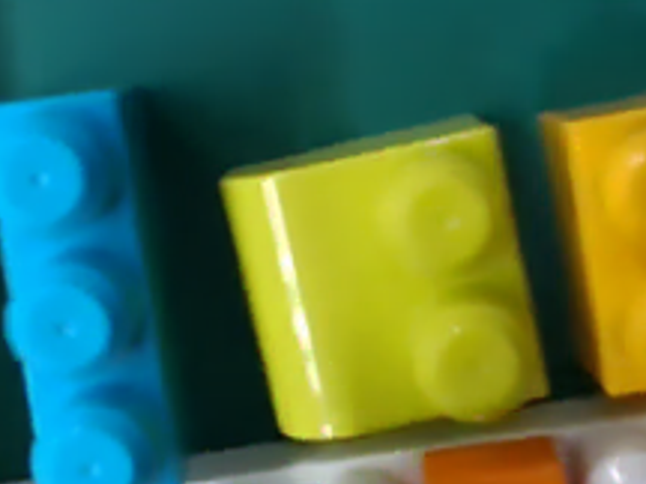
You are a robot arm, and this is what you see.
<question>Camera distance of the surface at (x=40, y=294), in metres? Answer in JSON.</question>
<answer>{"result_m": 0.285}</answer>
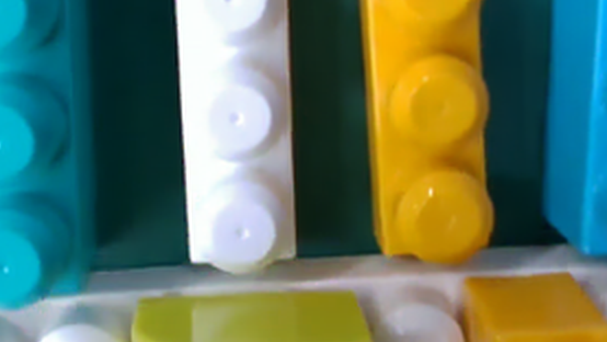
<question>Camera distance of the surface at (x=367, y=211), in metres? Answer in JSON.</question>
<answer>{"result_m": 0.311}</answer>
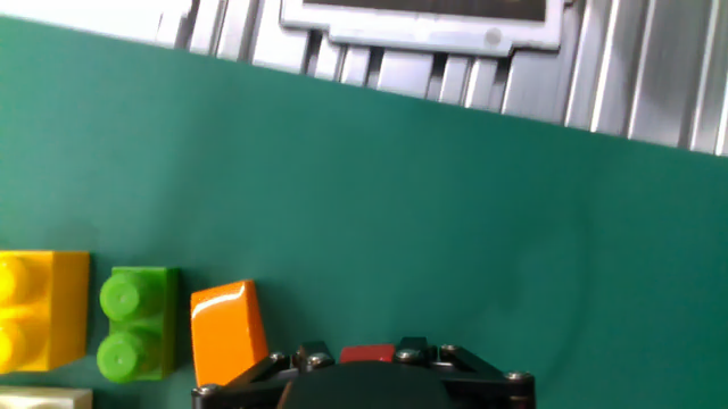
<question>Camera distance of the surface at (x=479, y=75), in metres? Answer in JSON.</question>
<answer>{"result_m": 0.343}</answer>
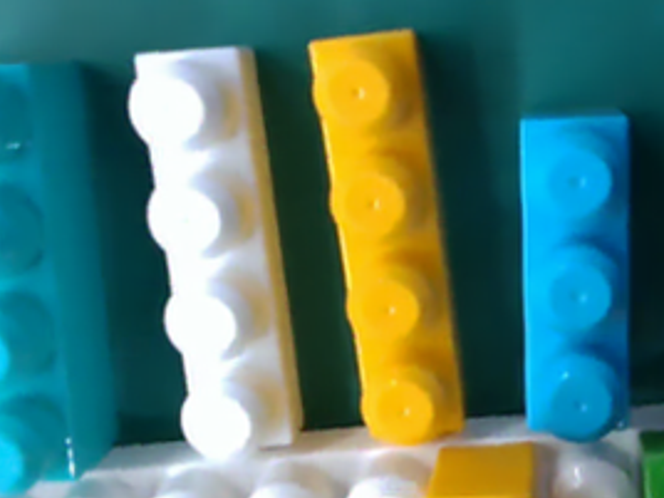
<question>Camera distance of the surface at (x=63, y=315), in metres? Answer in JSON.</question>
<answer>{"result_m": 0.353}</answer>
